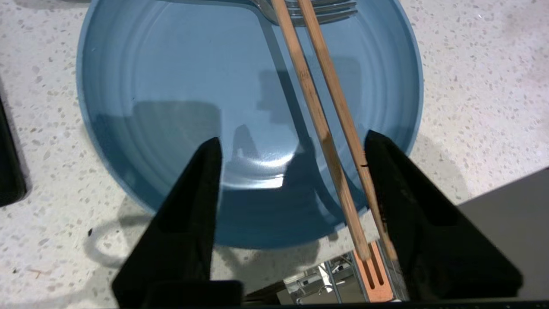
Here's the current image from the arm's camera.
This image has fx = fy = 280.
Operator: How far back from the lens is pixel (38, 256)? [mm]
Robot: Approx. 162 mm.
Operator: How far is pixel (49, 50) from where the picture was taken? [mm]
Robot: Approx. 174 mm.
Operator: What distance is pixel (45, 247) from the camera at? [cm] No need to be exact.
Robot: Approx. 16 cm.
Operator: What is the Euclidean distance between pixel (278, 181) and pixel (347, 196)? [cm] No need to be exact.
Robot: Approx. 5 cm.
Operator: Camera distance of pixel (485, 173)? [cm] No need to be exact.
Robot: Approx. 22 cm.
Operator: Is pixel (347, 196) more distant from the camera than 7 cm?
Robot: Yes.
